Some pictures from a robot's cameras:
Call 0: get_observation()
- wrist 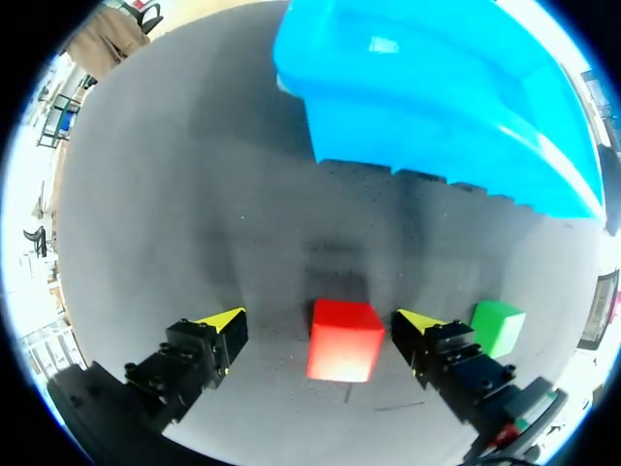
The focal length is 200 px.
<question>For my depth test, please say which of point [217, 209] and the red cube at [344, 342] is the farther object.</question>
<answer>Point [217, 209].</answer>
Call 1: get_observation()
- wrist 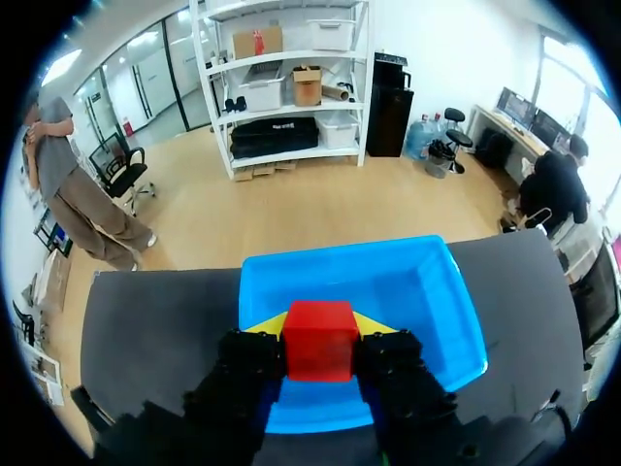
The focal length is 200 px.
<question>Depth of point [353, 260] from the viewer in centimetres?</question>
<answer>21.2 centimeters.</answer>
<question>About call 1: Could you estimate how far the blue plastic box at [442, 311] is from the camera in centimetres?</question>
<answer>20.1 centimeters.</answer>
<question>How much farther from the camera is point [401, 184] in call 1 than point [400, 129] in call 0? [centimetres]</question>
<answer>144.9 centimeters.</answer>
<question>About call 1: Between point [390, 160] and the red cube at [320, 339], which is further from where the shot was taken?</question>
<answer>Point [390, 160].</answer>
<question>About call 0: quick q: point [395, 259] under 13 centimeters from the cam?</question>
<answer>Yes.</answer>
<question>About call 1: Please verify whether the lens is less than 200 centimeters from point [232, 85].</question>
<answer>Yes.</answer>
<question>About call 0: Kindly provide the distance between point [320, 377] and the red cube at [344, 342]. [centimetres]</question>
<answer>2.1 centimeters.</answer>
